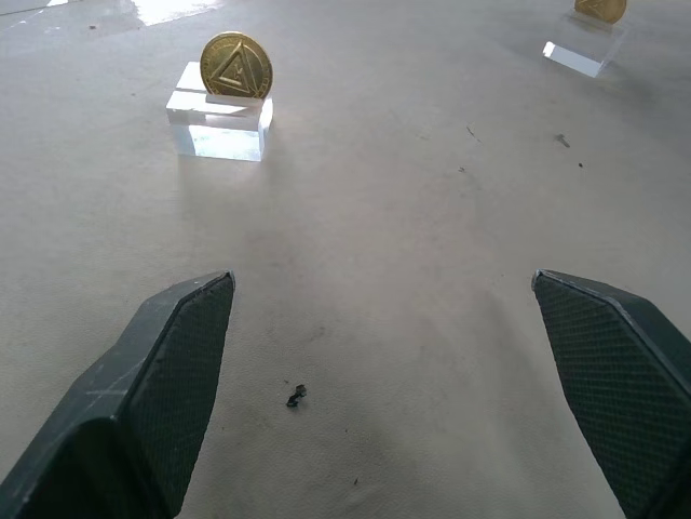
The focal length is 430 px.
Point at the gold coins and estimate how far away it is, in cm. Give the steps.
Position in the image: (235, 66)
Edge pixels: (199, 61), (271, 68)
Apparent size = √((271 - 199)² + (68 - 61)²) = 72 px
True size ≈ 2.5 cm
Distance from the camera = focal length · true size / apparent size = 430 · 2.5 / 72 = 14.9 cm
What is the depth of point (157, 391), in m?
0.063
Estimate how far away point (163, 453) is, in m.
0.064
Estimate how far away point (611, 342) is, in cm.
7.3
